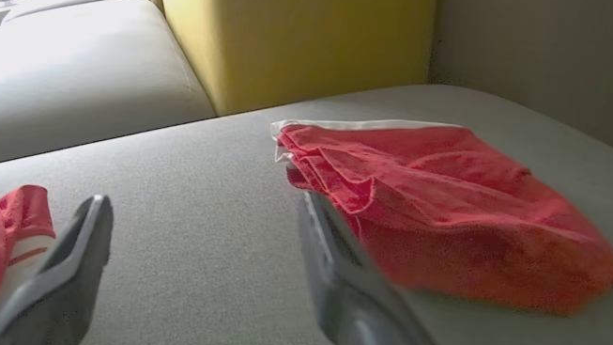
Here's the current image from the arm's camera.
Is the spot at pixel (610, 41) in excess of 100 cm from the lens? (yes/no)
No.

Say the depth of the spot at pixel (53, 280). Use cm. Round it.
8 cm.

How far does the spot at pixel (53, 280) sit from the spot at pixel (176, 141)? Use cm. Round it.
40 cm.

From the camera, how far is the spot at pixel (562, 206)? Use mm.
319 mm.

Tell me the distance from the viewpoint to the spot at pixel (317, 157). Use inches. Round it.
12 in.

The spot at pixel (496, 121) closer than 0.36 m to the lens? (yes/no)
No.

